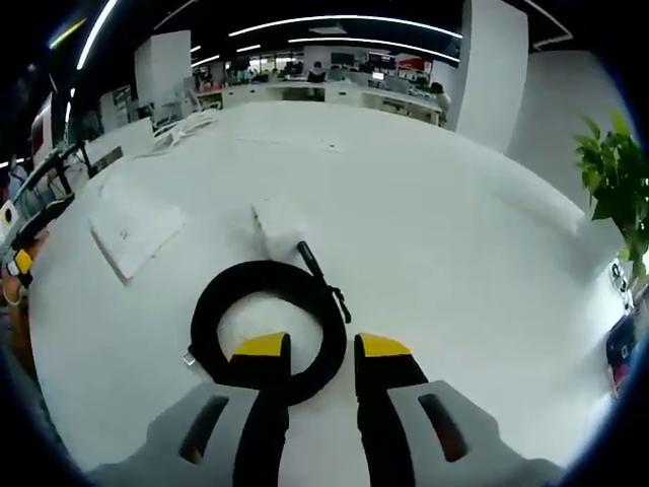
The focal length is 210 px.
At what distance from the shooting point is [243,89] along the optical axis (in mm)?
2154

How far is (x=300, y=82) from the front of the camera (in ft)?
6.764

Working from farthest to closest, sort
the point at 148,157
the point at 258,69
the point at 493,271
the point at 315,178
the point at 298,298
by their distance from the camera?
the point at 258,69
the point at 148,157
the point at 315,178
the point at 493,271
the point at 298,298

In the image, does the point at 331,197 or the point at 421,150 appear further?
the point at 421,150

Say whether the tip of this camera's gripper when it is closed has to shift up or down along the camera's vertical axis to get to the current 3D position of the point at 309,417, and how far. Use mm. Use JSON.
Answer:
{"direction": "down", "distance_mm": 50}

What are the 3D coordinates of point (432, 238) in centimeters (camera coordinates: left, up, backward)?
(-11.5, 0.6, -20.6)

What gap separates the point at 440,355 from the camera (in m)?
0.125

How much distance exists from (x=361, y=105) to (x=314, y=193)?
218.3cm

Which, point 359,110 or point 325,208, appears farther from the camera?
point 359,110

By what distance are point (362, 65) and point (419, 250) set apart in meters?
5.208

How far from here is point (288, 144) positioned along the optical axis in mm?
374

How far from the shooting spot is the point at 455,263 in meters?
0.184

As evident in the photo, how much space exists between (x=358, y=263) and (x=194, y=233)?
167 millimetres

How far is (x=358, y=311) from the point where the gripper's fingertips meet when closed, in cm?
2.5

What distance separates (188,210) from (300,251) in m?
0.170

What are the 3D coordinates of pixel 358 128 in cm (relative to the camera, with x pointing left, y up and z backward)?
(-9.0, 29.4, -48.3)

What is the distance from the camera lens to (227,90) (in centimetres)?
222.5

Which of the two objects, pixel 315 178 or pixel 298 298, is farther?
pixel 315 178

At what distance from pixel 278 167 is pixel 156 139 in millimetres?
435

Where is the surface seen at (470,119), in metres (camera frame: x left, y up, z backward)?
(-1.510, 1.286, -1.539)

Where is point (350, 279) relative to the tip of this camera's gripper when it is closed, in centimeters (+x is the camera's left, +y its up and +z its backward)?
(-1.0, 2.8, -3.9)

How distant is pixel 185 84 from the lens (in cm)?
229.1

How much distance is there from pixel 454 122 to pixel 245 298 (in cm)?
252.8

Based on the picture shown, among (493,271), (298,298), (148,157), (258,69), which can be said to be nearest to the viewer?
(298,298)

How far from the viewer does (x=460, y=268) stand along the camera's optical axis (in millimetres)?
180

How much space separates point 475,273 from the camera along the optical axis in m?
0.176

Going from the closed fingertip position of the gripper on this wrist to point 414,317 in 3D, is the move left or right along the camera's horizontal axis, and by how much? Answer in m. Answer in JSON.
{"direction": "right", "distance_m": 0.057}
